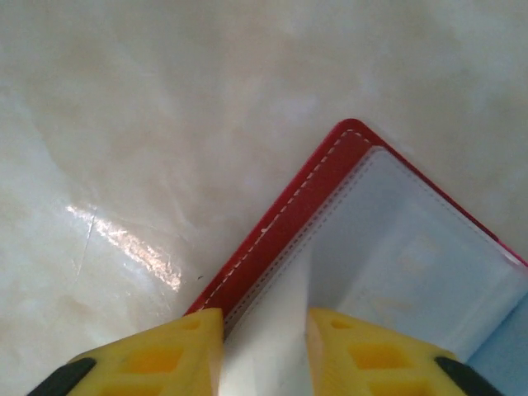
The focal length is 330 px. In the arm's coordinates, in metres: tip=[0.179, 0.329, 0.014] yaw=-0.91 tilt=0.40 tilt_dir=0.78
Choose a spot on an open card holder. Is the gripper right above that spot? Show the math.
Open card holder: pixel (280, 214)
Going straight down, the gripper lands at: (266, 318)
Offset right in the picture ≈ 0.004 m
Offset up in the picture ≈ 0.031 m
Picture right, in the arm's axes = (cos(yaw), sin(yaw)) = (cos(-0.91), sin(-0.91)) = (0.614, -0.790)
Picture up, in the arm's axes = (-sin(yaw), cos(yaw)) = (0.790, 0.614)
Move = offset right × picture right + offset up × picture up = 0.004 × (0.614, -0.790) + 0.031 × (0.790, 0.614) = (0.027, 0.016) m
Goal = tip + move = (0.179, 0.329) + (0.027, 0.016) = (0.206, 0.345) m
Distance to move = √(0.027² + 0.016²) = 0.031 m
Lined up (within 0.02 m)? 0.031 ≥ 0.02, so no
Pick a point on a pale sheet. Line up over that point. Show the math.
Pale sheet: pixel (266, 289)
Going straight down, the gripper lands at: (266, 318)
Offset right in the picture ≈ 0.000 m
Offset up in the picture ≈ 0.009 m
Picture right, in the arm's axes = (cos(yaw), sin(yaw)) = (cos(-0.91), sin(-0.91)) = (0.614, -0.790)
Picture up, in the arm's axes = (-sin(yaw), cos(yaw)) = (0.790, 0.614)
Move = offset right × picture right + offset up × picture up = 0.000 × (0.614, -0.790) + 0.009 × (0.790, 0.614) = (0.007, 0.006) m
Goal = tip + move = (0.179, 0.329) + (0.007, 0.006) = (0.186, 0.335) m
Distance to move = √(0.007² + 0.006²) = 0.009 m
Already lined up (within 0.02 m)? 0.009 < 0.02, so yes
